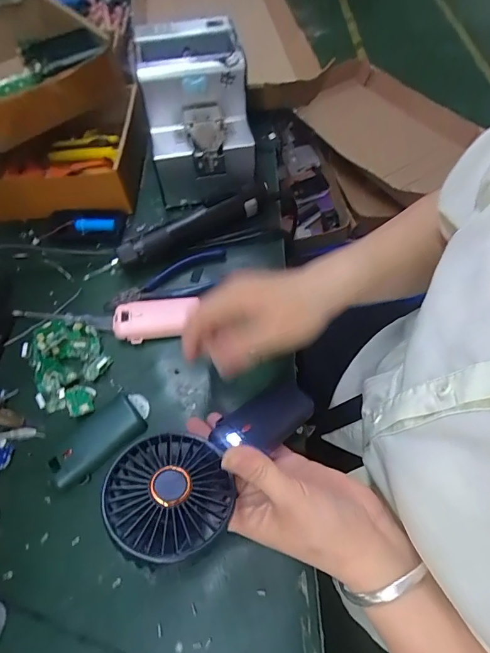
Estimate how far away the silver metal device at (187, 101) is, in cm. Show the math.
Edges: (182, 20), (205, 202)
Real size ≈ 24.1 cm
Size in the image = √((205 − 182)² + (202 − 20)²) = 183 px
Focal length ≈ 390 px
Distance from the camera = focal length × real size ÷ size in the image = 390 × 24.1 ÷ 183 = 51.4 cm
